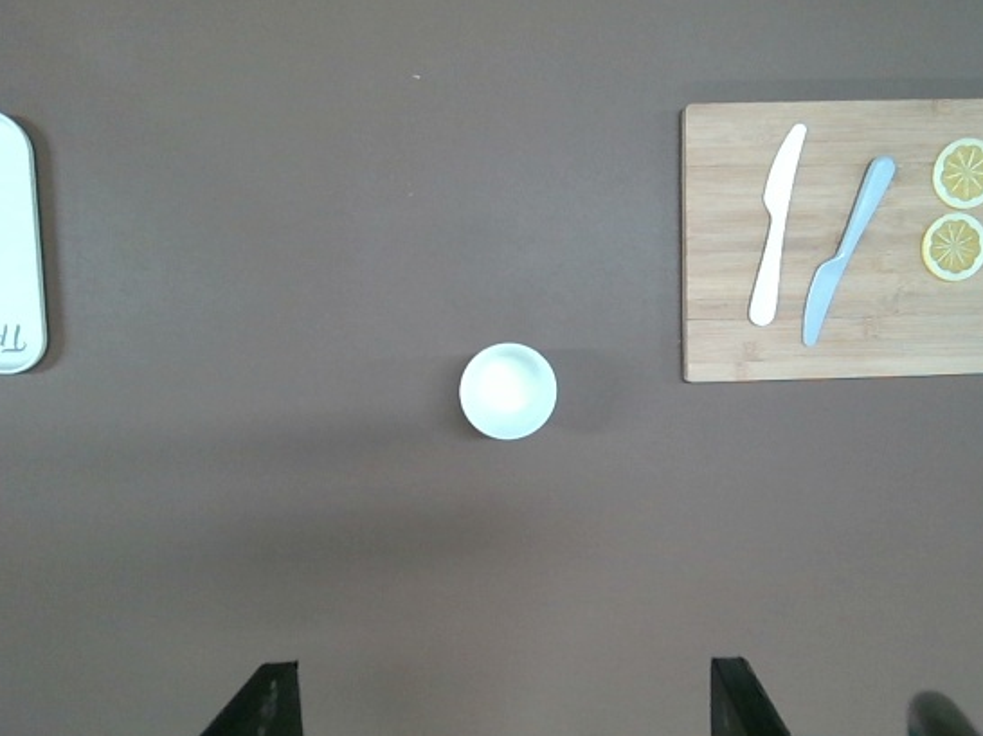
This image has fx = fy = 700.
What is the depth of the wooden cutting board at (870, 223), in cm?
60.8
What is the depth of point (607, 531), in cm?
65.1
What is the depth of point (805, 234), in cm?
60.6
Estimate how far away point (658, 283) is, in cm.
62.0
